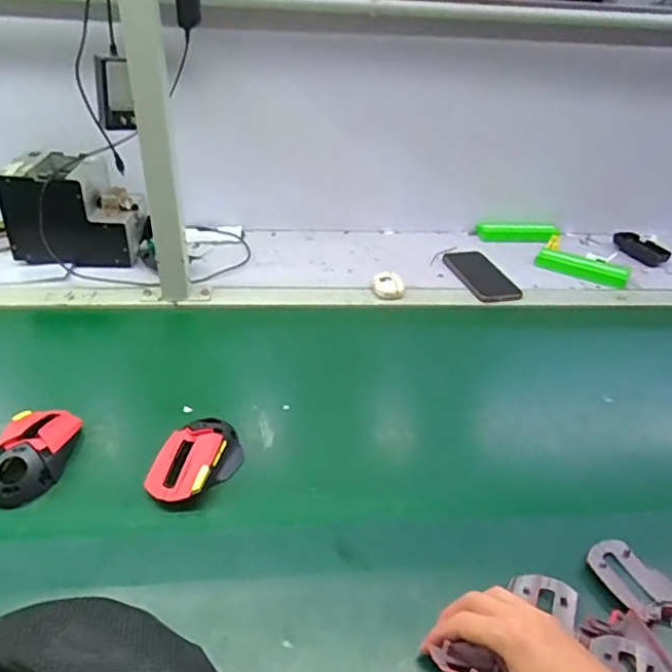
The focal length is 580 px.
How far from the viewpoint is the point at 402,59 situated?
984 millimetres

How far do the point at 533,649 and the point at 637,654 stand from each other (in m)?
0.135

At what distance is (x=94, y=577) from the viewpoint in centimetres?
48.4

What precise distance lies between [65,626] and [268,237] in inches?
28.93

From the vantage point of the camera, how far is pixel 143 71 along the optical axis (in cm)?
67.6

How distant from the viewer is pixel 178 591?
1.559ft

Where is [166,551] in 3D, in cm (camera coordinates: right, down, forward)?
(-14.8, 18.9, 50.9)

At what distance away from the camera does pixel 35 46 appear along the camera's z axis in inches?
35.76

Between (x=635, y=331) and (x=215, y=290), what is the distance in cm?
62.7

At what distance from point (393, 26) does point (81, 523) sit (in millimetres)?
821

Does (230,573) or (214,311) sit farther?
(214,311)

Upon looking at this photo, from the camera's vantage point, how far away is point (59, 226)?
872mm

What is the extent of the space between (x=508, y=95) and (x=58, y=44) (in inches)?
28.93

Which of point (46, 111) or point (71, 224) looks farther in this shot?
point (46, 111)

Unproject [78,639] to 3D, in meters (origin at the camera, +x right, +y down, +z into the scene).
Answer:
(-0.181, 0.214, 0.410)

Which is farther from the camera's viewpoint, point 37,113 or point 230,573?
point 37,113

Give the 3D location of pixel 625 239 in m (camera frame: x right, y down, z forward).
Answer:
(0.527, -0.175, 1.036)

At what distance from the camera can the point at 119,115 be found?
2.356 ft

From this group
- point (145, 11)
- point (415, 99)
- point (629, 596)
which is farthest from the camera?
point (415, 99)

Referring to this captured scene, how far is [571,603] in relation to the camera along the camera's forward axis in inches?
18.56

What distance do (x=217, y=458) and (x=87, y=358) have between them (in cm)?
35.5

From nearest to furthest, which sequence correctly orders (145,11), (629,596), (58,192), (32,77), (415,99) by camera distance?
1. (629,596)
2. (145,11)
3. (58,192)
4. (32,77)
5. (415,99)

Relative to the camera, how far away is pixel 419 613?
479 millimetres
